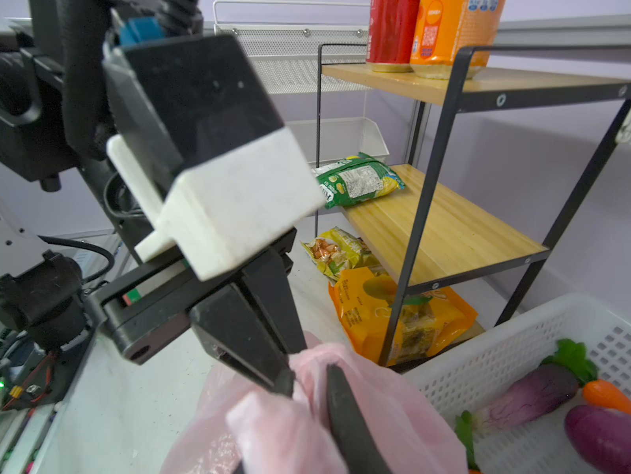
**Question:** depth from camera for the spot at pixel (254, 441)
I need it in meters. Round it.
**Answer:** Roughly 0.06 meters.

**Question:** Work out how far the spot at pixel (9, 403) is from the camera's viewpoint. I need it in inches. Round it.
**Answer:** Roughly 13 inches.

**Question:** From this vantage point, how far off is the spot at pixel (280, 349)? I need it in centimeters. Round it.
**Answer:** Roughly 12 centimeters.

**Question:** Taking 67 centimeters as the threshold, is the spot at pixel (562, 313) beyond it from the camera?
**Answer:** No.

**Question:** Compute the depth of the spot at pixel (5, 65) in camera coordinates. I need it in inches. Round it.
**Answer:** Roughly 5 inches.

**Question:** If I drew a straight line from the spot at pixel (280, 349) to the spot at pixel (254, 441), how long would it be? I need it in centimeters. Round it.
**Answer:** Roughly 6 centimeters.

